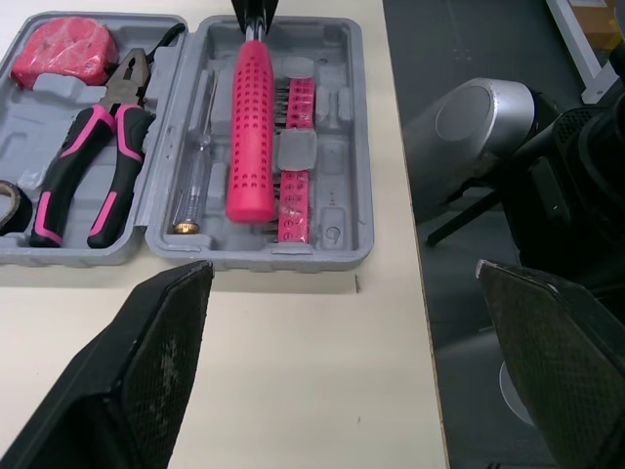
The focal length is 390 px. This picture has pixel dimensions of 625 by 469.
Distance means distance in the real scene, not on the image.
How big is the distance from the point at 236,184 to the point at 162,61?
143 mm

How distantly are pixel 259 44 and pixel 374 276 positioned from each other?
0.14 m

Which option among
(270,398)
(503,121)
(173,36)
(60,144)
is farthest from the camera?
(503,121)

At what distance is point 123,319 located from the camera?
6.6cm

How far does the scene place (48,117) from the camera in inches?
9.79

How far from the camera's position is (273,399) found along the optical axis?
7.11 inches

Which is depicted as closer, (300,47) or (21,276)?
(21,276)

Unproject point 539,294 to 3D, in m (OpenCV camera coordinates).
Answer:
(0.045, 0.011, 0.076)

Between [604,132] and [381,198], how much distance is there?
147mm

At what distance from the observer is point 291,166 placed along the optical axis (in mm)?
223

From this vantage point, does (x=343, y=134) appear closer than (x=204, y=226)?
No

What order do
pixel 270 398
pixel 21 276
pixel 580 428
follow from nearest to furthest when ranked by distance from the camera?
pixel 580 428 < pixel 270 398 < pixel 21 276

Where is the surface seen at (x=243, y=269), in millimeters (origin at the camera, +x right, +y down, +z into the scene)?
(-38, 17, 208)

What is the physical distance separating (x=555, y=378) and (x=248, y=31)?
0.22 m

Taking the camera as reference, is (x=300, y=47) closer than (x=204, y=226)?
No

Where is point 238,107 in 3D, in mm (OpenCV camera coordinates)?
(-40, -68, 200)

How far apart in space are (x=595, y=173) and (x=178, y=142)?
259 mm

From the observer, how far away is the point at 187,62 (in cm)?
26.3

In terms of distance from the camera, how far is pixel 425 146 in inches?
15.05

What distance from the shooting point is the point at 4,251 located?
0.637 feet

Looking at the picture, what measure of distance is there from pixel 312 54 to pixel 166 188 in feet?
0.50

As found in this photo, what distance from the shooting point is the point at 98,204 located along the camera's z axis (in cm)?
21.7

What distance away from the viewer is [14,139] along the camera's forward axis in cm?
24.0
